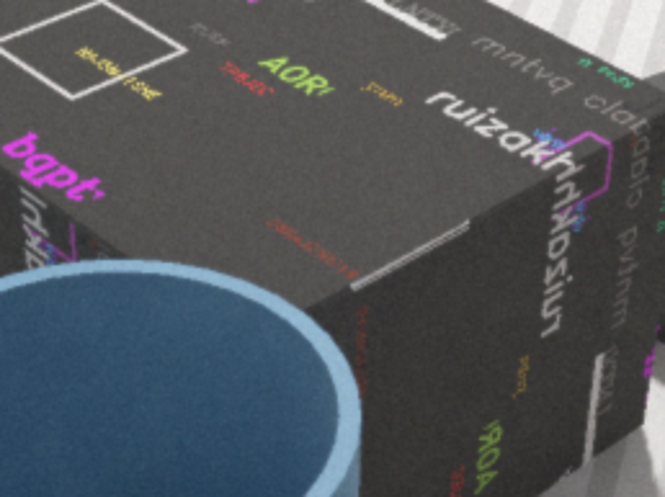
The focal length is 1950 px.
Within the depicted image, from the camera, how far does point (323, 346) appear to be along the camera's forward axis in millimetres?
287

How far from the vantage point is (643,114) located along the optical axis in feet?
1.277

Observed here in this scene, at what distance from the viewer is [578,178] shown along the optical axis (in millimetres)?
377

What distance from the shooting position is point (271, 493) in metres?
0.316

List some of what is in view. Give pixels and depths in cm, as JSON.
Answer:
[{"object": "box", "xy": [243, 153], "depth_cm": 37.5}]

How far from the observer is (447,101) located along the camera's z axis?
0.392 metres

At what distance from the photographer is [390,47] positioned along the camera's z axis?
1.341ft

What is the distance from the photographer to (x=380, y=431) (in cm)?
36.9
